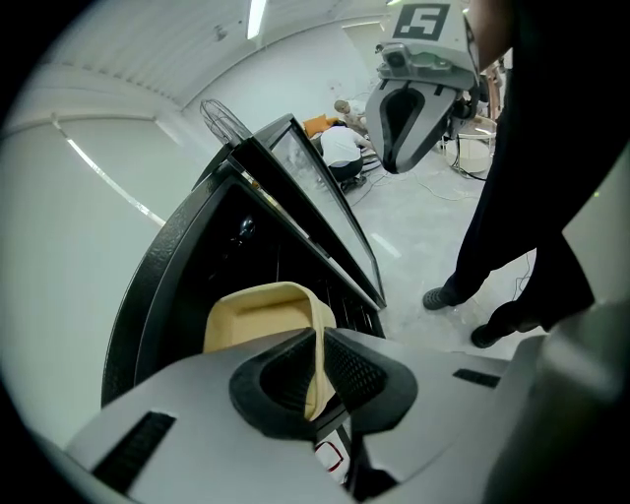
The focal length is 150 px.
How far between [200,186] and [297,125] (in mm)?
466

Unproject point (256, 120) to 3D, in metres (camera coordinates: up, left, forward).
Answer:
(2.954, 1.339, 2.518)

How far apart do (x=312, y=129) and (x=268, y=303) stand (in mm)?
3734

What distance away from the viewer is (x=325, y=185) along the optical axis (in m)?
0.595

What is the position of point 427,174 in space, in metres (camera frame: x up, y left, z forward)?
(0.828, -1.170, 1.244)

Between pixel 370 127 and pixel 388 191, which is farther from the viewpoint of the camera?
pixel 388 191

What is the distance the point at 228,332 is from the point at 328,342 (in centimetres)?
14.2

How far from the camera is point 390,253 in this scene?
1.096m

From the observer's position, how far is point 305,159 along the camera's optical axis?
469mm

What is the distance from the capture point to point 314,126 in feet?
8.685

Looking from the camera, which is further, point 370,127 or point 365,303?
point 365,303

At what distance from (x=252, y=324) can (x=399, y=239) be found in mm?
1217

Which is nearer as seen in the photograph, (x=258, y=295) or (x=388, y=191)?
(x=258, y=295)

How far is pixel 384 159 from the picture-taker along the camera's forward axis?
124 millimetres

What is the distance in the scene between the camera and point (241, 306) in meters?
0.169

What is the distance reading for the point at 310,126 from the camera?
104.13 inches

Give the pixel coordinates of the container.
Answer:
(261, 316)

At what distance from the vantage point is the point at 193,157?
1702 millimetres
